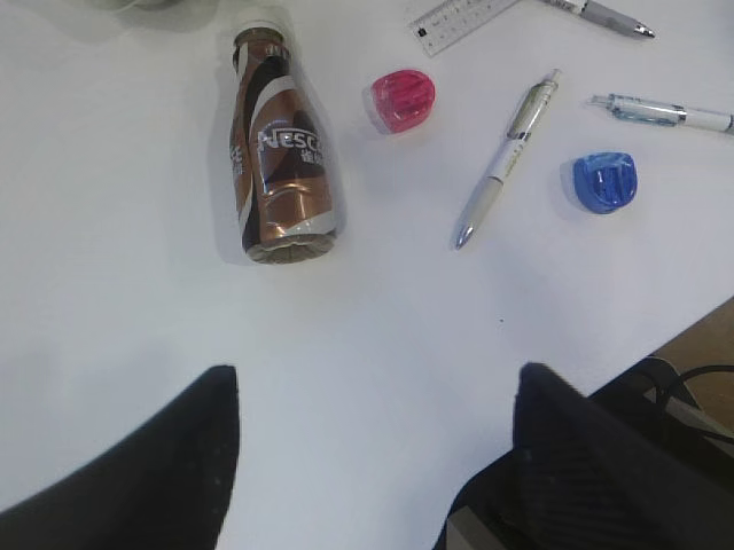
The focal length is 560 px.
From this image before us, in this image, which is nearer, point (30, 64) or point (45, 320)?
point (45, 320)

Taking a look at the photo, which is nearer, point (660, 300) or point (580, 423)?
point (580, 423)

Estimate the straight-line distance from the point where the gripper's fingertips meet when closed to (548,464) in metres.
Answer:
0.04

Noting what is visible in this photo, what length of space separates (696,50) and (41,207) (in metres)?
0.47

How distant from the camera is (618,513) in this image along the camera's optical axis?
0.245ft

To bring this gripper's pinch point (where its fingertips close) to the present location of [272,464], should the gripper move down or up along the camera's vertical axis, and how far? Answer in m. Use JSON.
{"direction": "down", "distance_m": 0.098}

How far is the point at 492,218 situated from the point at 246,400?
20.3cm

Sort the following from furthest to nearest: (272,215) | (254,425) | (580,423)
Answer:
(254,425)
(272,215)
(580,423)

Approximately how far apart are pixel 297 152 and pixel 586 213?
202 millimetres

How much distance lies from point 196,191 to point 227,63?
3.79 inches

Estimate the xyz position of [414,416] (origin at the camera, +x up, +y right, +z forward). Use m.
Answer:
(-0.102, 0.030, 0.361)

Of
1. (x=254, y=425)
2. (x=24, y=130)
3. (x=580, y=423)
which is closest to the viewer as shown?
(x=580, y=423)

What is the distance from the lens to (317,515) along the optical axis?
13.75 inches

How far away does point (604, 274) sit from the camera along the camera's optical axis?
38.2 centimetres

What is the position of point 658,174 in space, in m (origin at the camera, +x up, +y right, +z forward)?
(0.057, 0.202, 0.396)

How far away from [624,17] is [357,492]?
1.229ft

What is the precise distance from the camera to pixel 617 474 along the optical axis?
0.08 metres

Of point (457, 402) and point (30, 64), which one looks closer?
point (457, 402)

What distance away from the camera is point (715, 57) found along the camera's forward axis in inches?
16.27

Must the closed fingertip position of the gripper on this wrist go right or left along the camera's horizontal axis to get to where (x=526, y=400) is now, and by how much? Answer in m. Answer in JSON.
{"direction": "right", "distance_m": 0.029}

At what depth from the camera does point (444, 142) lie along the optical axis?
39.6cm

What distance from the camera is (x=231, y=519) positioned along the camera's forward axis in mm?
347

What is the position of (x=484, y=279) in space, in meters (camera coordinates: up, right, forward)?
(-0.015, 0.078, 0.379)

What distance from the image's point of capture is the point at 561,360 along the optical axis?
14.59 inches

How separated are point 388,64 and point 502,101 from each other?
8.6cm

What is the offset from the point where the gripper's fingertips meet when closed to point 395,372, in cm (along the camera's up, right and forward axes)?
(-4.4, 1.5, 24.6)

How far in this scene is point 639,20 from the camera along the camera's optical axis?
417 mm
